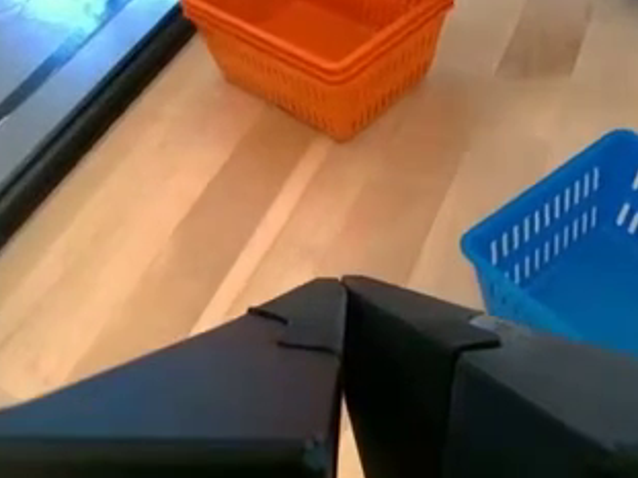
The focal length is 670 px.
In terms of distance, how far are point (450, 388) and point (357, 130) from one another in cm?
38.7

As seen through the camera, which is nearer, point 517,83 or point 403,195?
point 403,195

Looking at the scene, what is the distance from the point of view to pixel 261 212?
406 mm

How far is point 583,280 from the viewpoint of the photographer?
1.139 ft

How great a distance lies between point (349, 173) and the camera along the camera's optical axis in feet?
1.38

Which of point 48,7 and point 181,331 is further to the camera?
point 48,7

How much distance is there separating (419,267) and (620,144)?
117 millimetres

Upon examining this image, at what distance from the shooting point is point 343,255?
378 millimetres

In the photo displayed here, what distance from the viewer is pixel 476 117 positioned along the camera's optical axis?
0.44 m

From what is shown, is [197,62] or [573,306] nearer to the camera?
[573,306]

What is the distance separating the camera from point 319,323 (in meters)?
0.08

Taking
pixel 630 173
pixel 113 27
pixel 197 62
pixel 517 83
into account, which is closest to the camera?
pixel 630 173

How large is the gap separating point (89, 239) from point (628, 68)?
14.69 inches

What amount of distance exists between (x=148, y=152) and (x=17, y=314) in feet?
0.47

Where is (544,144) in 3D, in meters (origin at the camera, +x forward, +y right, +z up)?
(0.416, 0.138, 0.059)

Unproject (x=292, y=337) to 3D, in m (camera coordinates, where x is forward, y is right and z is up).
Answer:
(0.071, -0.003, -0.010)

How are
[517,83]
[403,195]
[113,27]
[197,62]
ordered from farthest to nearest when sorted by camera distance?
[113,27] > [197,62] > [517,83] > [403,195]

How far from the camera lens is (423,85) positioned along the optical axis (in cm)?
46.7

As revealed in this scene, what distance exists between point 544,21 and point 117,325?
37.7 cm

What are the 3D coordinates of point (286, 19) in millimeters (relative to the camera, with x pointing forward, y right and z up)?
(538, -28, 182)

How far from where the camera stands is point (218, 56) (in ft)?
1.57

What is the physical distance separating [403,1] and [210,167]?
18.3 cm

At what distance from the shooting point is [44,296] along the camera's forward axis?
37.9cm
